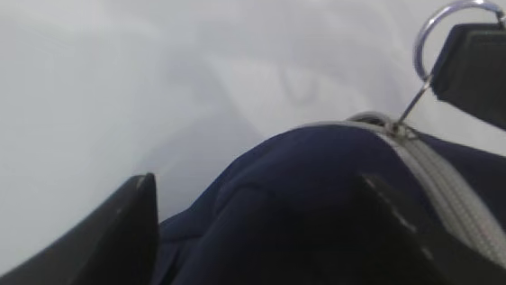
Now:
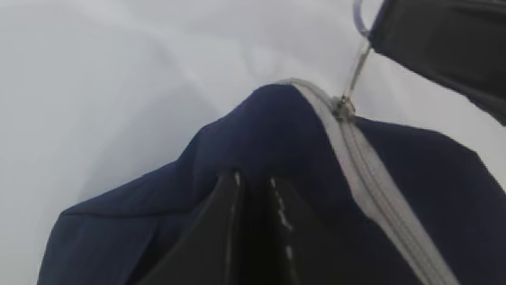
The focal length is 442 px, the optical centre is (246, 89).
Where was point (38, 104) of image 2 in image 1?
[67, 122]
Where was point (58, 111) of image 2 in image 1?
[87, 130]
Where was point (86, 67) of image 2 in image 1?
[116, 84]
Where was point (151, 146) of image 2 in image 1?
[181, 168]
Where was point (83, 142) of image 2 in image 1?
[112, 162]
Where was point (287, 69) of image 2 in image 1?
[320, 88]
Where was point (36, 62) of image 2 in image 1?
[66, 79]
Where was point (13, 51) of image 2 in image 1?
[42, 68]
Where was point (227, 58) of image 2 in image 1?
[258, 76]
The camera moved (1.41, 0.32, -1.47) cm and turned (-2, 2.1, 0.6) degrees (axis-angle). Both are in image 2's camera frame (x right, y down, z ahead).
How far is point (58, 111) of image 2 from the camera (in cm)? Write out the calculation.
Same point in image 1: (87, 130)
Lens distortion: small
Without the rotation = (87, 130) rotated by (2, -2.1, -0.6) degrees = (69, 117)
Parallax in x = 69 - 58 = 11 px
Pixels from centre = 69 - 246 = -177 px
Depth = (focal length * move right - pixels from centre * move ahead) / parallax = (442 * 1.41 - (-177) * (-1.47)) / 11 = (623.22 - 260.19) / 11 = 363.03 / 11 = 33.0 cm
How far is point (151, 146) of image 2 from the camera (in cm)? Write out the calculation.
Same point in image 1: (181, 168)
Lens distortion: small
Without the rotation = (181, 168) rotated by (2, -2.1, -0.6) degrees = (166, 153)
Parallax in x = 166 - 151 = 15 px
Pixels from centre = 166 - 246 = -80 px
Depth = (focal length * move right - pixels from centre * move ahead) / parallax = (442 * 1.41 - (-80) * (-1.47)) / 15 = (623.22 - 117.6) / 15 = 505.62 / 15 = 33.7 cm
